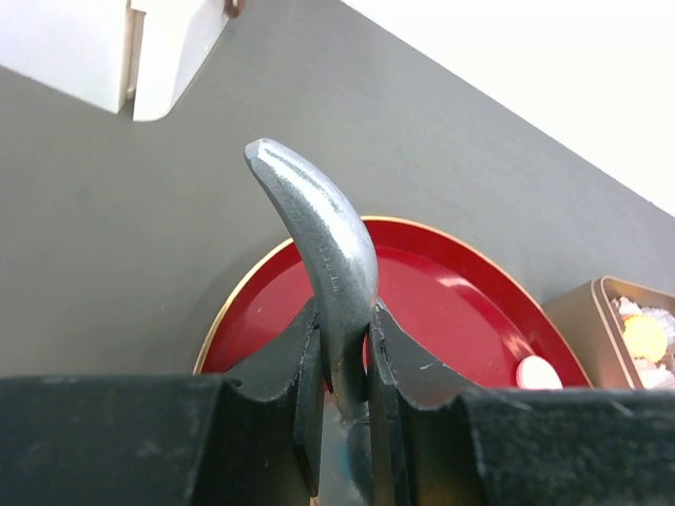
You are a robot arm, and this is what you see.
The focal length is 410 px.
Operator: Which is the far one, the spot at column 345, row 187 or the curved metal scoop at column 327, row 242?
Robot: The spot at column 345, row 187.
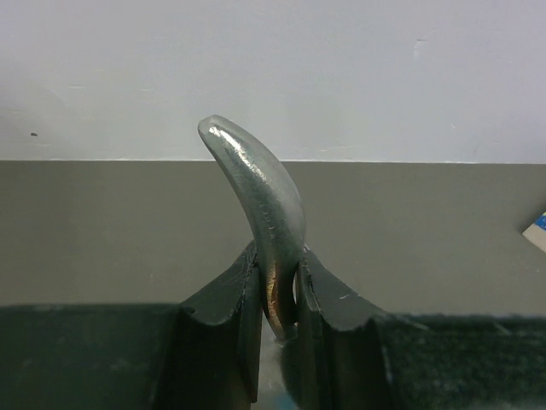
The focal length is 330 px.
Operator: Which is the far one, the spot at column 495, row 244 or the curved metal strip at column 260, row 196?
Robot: The spot at column 495, row 244.
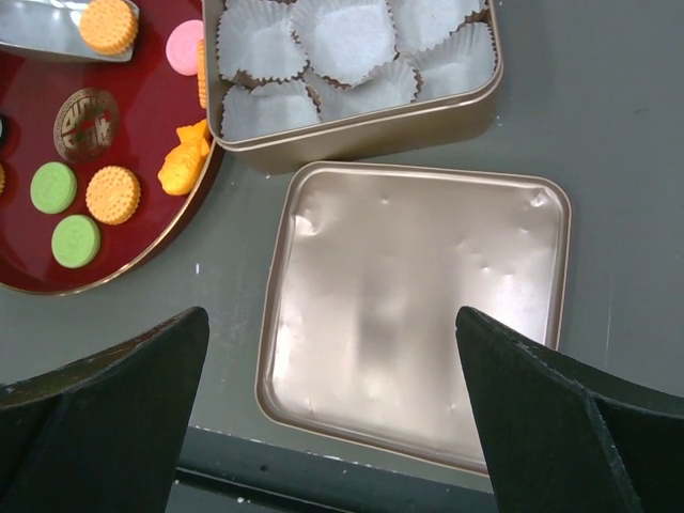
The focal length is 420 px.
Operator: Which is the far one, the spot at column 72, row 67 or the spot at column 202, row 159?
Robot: The spot at column 72, row 67.
